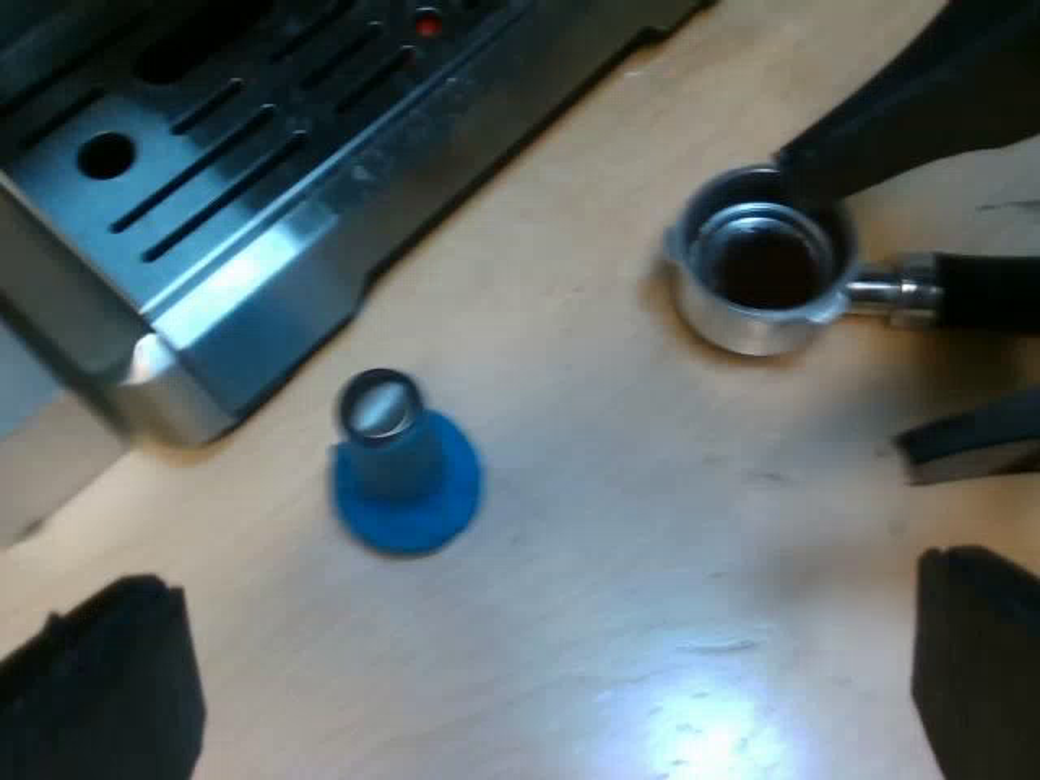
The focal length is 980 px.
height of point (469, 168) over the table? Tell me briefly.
Relative to the table, the height of point (469, 168) is 3.0 cm.
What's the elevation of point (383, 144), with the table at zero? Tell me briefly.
Measured up from the table, point (383, 144) is at 5.4 cm.
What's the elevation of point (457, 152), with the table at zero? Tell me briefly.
Relative to the table, the height of point (457, 152) is 4.0 cm.
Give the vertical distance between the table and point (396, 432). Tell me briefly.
Relative to the table, the height of point (396, 432) is 6.9 cm.
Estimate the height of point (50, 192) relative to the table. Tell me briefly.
Measured up from the table, point (50, 192) is at 5.7 cm.
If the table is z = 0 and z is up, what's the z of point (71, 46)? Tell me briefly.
Measured up from the table, point (71, 46) is at 5.9 cm.
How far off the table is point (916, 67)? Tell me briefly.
Measured up from the table, point (916, 67) is at 13.7 cm.
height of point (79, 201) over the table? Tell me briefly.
Point (79, 201) is 5.7 cm above the table.
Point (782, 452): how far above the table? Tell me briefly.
Point (782, 452) is 0.0 cm above the table.
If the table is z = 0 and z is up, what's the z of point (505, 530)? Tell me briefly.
Point (505, 530) is 0.0 cm above the table.
